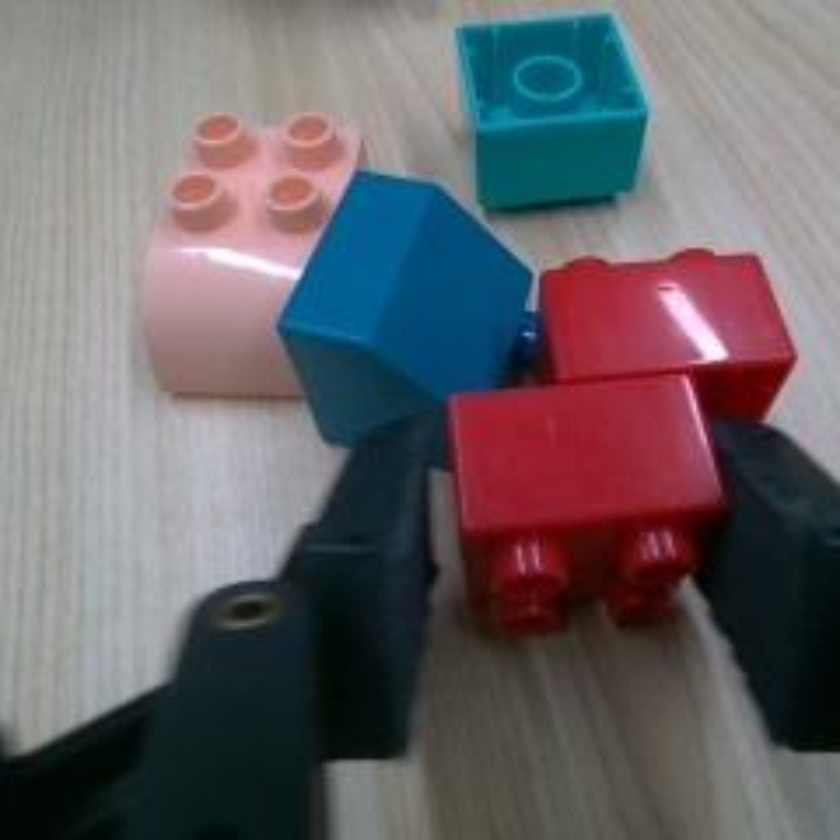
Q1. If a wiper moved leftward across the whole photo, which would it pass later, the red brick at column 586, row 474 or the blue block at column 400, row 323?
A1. the blue block

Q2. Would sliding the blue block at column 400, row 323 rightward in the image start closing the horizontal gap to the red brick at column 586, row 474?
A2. yes

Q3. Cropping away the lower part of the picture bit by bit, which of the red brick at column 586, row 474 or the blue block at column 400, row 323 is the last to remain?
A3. the blue block

